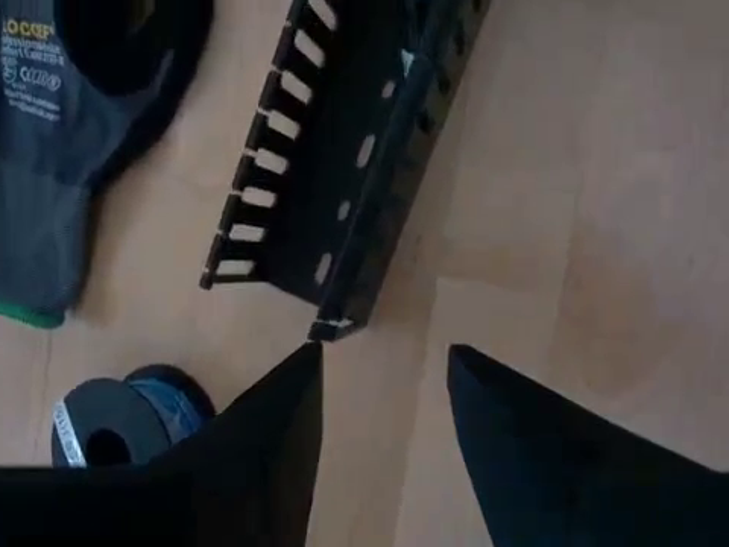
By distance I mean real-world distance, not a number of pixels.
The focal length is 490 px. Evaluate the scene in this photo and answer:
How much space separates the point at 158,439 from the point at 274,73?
0.150 meters

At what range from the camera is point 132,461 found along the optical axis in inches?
7.83

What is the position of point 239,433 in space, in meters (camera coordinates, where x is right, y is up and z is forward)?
(-0.017, -0.021, 0.064)

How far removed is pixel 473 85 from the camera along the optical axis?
185 millimetres

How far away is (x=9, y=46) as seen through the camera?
0.729 ft

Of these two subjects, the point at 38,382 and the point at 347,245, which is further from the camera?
the point at 38,382

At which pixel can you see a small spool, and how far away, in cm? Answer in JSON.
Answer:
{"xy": [116, 426], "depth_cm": 20.0}

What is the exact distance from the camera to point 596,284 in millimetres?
173

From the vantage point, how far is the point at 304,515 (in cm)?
8.0

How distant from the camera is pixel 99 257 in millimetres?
245

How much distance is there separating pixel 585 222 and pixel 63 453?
23.4 cm

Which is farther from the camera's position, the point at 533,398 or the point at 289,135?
the point at 289,135

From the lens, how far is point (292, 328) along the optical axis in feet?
0.691

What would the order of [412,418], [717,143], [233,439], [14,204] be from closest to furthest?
[233,439] → [717,143] → [412,418] → [14,204]

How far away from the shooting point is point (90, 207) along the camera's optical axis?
0.246 meters

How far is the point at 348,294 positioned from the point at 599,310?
0.286 feet

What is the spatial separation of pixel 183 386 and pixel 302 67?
0.149m

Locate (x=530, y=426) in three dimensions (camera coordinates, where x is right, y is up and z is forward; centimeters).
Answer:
(2.3, -2.2, 7.0)
